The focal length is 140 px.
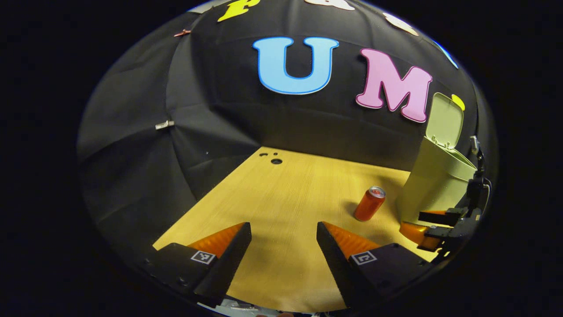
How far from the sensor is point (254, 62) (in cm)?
45.2

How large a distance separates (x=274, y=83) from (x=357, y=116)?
0.379 metres

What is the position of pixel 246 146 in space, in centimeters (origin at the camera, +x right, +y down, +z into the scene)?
(-19.4, -11.0, 76.3)

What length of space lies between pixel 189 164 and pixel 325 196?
70.2cm

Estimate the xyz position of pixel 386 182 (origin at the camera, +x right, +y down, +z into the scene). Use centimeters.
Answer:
(48.5, 9.5, 51.5)

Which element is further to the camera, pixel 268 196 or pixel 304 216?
pixel 268 196

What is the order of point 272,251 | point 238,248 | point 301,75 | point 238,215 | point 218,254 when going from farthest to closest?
point 301,75
point 238,215
point 272,251
point 238,248
point 218,254

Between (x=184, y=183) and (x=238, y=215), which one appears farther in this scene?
(x=184, y=183)

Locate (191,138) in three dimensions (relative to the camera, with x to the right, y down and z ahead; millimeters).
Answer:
(-483, -153, 630)

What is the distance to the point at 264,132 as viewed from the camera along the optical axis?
690 mm

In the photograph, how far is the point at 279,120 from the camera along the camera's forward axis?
62.1 centimetres

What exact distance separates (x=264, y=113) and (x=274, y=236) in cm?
56.3

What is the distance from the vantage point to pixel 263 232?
323 mm

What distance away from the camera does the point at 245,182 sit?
0.521 meters

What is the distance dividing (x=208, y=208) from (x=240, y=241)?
33.3 cm

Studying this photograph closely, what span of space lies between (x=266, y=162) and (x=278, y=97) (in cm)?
34.6

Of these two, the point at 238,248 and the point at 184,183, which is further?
the point at 184,183

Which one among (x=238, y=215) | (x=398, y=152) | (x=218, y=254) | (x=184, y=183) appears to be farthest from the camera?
(x=184, y=183)

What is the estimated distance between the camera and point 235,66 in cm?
47.6

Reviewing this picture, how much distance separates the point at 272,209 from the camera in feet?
1.315

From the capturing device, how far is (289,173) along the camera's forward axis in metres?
0.585

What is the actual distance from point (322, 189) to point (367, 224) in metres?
0.217

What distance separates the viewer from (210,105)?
0.627 meters
